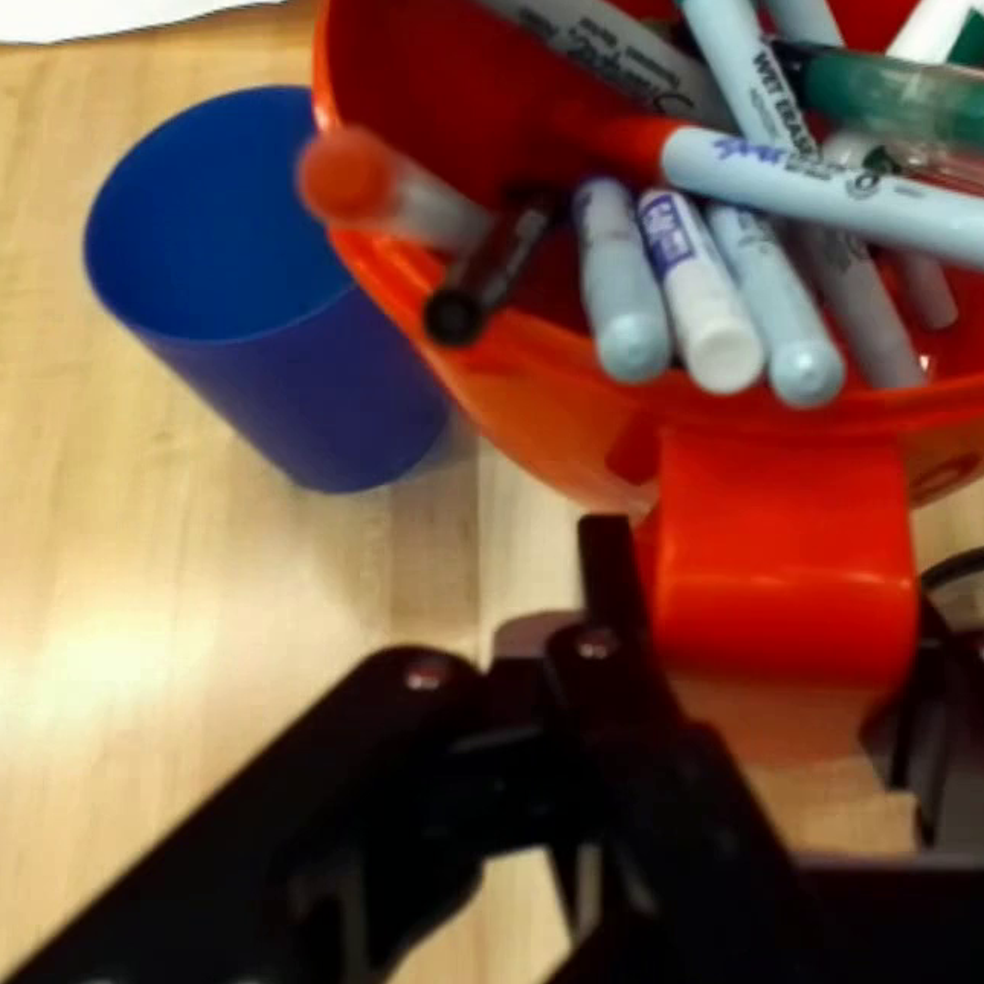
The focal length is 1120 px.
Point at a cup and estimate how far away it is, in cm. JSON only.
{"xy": [221, 279], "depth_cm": 32.6}
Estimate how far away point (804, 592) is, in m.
0.129
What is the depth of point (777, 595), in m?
0.129
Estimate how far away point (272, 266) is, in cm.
33.4
